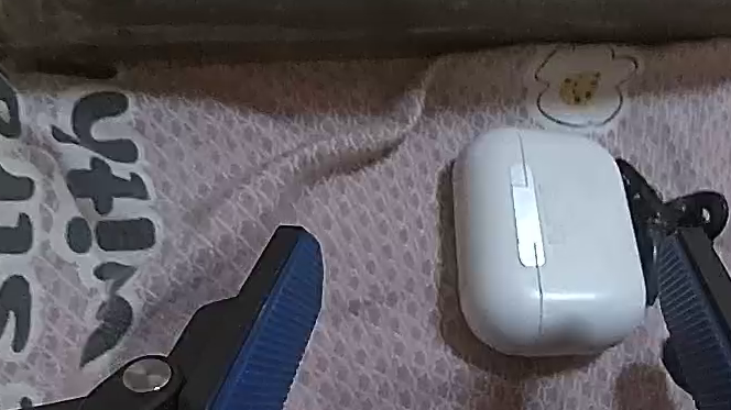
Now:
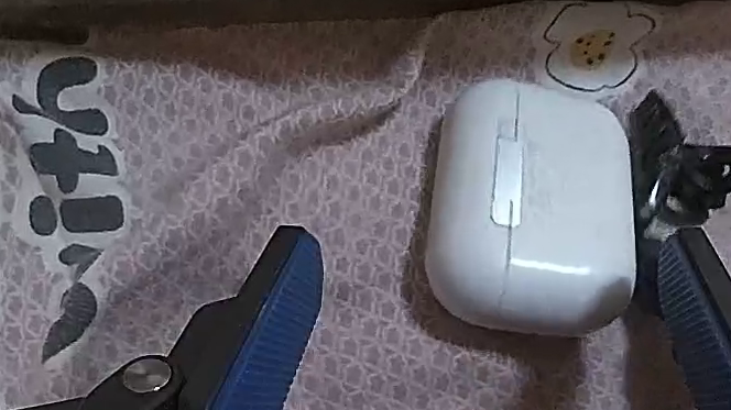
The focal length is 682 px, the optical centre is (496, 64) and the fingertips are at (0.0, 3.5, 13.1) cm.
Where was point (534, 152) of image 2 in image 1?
[545, 193]
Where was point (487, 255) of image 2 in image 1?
[516, 292]
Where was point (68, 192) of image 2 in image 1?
[104, 214]
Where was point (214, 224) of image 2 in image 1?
[239, 244]
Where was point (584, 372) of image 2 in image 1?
[571, 382]
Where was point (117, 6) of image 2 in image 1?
[146, 45]
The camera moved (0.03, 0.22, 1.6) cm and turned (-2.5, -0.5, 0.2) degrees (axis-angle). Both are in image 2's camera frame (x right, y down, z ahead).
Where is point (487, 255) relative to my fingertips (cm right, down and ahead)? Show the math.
Same point in image 1: (516, 292)
Lens distortion: too large to triangulate
Estimated depth ≈ 12.8 cm
Right of the camera = (x - centre x) · depth / focal length = (487 - 496) · 12.8 / 682 = -0.2 cm
Down from the camera = (y - centre y) · depth / focal length = (255 - 64) · 12.8 / 682 = 3.6 cm
From the fingertips = (right, down, depth) - fingertips = (-0.2, 3.6, 12.8) - (0.0, 3.5, 13.1) = (-0.2, 0.1, -0.3) cm
Is that point where the fingertips would close? yes
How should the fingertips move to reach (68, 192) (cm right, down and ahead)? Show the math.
Same point in image 1: (104, 214)
Lens distortion: too large to triangulate
Estimated depth ≈ 11.4 cm
Right of the camera ≈ -8.5 cm
Down from the camera ≈ 2.6 cm
From the fingertips = (right, down, depth) - fingertips = (-8.5, 2.6, 11.4) - (0.0, 3.5, 13.1) = (-8.5, -0.9, -1.7) cm
Is that point where the fingertips would close? no
